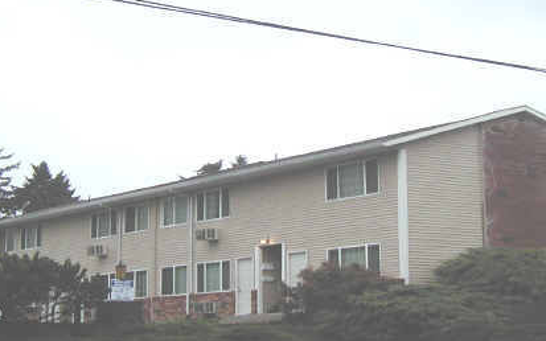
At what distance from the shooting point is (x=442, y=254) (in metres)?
25.0

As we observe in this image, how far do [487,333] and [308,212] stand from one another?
929 cm

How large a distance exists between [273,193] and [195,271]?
4809mm

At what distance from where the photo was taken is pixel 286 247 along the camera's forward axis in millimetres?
28268

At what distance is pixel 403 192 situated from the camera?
2459cm

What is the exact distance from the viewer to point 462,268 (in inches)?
960

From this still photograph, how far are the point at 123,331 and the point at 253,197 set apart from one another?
41.1ft

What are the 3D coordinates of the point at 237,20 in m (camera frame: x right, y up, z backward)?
(-0.60, 2.51, -15.26)

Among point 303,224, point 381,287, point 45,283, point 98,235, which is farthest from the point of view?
point 98,235

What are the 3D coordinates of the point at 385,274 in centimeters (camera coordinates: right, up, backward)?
(307, -283, -2481)

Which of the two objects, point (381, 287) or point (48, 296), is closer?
point (48, 296)

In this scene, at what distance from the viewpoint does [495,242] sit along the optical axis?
2599 centimetres

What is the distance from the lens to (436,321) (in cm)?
2058

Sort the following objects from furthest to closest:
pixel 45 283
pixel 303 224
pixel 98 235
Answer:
1. pixel 98 235
2. pixel 303 224
3. pixel 45 283

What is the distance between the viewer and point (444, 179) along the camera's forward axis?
25521mm

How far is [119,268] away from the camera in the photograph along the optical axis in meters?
23.5

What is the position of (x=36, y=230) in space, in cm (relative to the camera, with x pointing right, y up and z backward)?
(-1085, -276, -4252)

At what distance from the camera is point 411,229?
2458 centimetres

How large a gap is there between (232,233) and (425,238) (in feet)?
26.4

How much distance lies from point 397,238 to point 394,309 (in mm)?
3690

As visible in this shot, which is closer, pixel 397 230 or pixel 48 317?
pixel 48 317

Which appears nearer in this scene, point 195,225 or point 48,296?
point 48,296

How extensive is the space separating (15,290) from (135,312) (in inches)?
141
